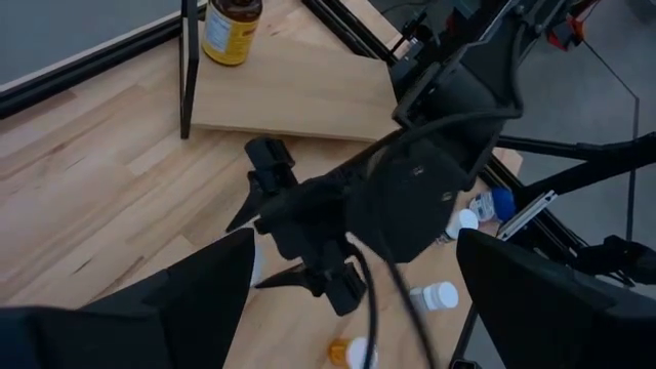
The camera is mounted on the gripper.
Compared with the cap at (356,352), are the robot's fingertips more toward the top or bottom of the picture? top
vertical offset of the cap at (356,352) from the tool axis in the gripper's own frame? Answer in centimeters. 29.5 centimeters down
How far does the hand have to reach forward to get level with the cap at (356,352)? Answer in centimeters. about 23.8 centimeters
